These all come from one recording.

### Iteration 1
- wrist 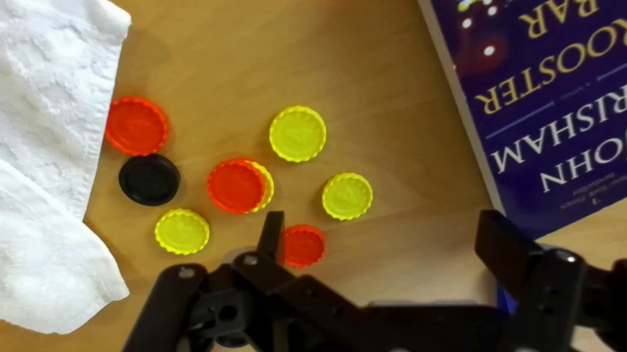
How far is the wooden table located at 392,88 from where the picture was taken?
0.197m

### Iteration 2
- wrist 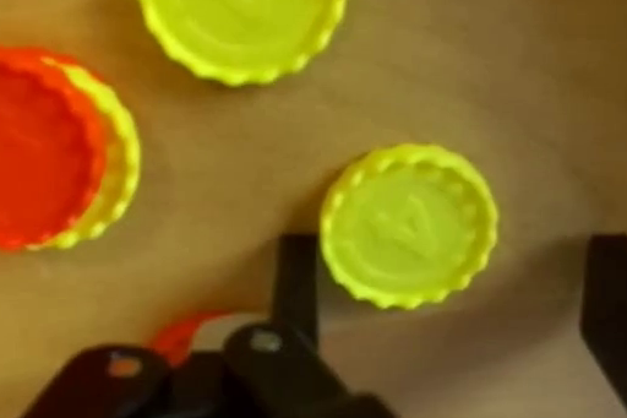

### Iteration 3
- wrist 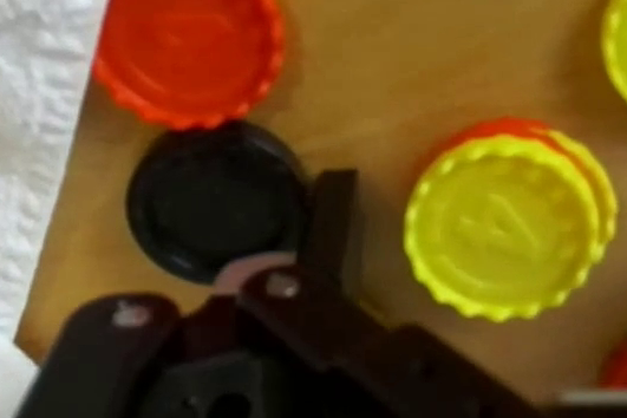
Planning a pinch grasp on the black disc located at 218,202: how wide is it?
0.032m
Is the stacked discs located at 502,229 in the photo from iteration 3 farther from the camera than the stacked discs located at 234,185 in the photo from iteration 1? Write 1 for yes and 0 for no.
0
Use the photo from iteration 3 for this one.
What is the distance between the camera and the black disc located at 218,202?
0.152m
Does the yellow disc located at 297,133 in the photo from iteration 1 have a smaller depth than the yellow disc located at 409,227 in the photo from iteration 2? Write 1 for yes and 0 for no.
0
